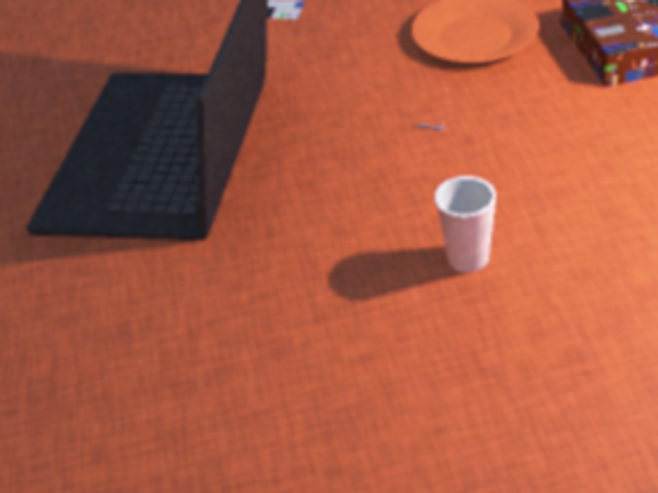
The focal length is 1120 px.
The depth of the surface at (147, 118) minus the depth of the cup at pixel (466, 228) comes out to 0.32 metres.
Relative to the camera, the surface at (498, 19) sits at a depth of 1.65 metres.
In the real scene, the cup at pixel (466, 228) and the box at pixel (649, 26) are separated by 0.49 metres, point to point.
